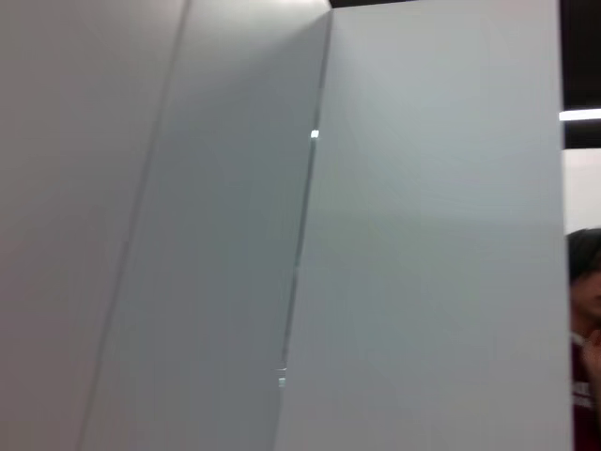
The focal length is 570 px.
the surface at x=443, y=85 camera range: 101.1cm
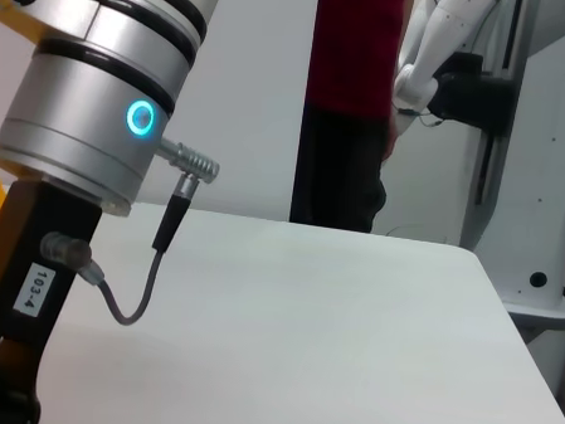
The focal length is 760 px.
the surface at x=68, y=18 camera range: 28.8cm
